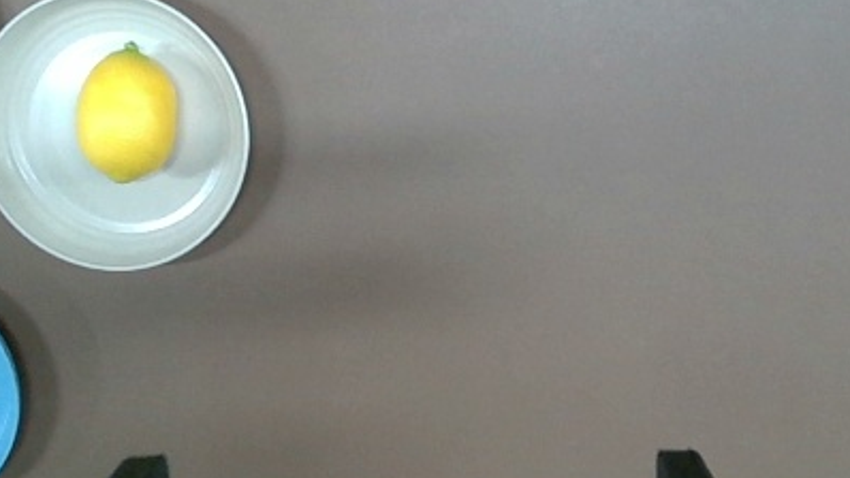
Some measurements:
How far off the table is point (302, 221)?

0.0 centimetres

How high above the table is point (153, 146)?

5.4 centimetres

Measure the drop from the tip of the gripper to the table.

43.2 centimetres

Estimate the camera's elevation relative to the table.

58.3 centimetres

